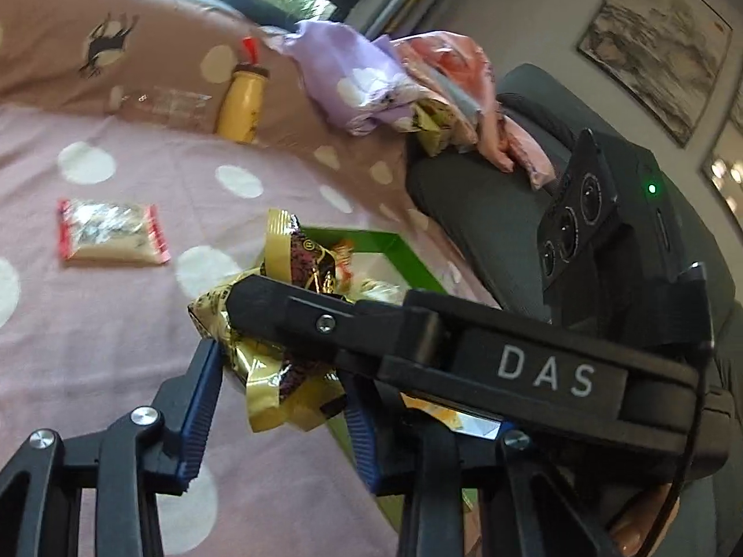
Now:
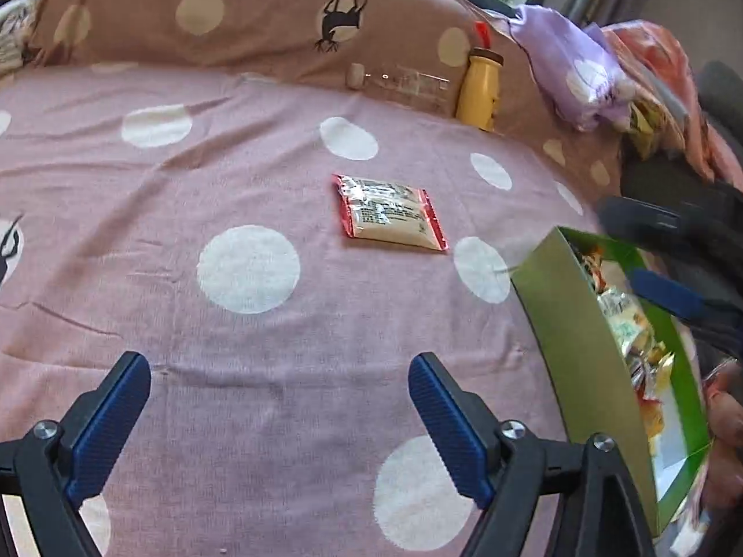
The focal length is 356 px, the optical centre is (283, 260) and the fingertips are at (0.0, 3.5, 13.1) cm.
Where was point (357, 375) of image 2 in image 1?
[69, 387]
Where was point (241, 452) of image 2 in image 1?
out of view
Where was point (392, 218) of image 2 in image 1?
[109, 236]
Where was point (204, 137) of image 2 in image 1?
out of view
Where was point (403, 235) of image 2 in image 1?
[121, 251]
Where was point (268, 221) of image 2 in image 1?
out of view
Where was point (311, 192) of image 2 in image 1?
[39, 218]
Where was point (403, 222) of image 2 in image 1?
[120, 240]
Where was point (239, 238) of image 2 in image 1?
out of view
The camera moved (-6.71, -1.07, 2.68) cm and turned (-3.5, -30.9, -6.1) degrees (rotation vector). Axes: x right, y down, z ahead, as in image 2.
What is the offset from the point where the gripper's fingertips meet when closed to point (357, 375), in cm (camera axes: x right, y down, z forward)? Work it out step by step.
Same point in image 1: (69, 387)
Lens distortion: too large to triangulate
Estimated depth ≈ 19.4 cm
Right of the camera ≈ 4.2 cm
Down from the camera ≈ 6.6 cm
Offset = (right, down, depth) − fingertips = (4.2, 6.6, 19.4) − (0.0, 3.5, 13.1) = (4.2, 3.1, 6.3) cm
Between the fingers? no
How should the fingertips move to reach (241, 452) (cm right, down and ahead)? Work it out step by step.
Same point in image 1: out of view, so can't triangulate
Estimated depth ≈ 15.6 cm
Right of the camera ≈ -2.1 cm
Down from the camera ≈ 9.4 cm
Offset = (right, down, depth) − fingertips = (-2.1, 9.4, 15.6) − (0.0, 3.5, 13.1) = (-2.1, 5.9, 2.5) cm
Between the fingers? no
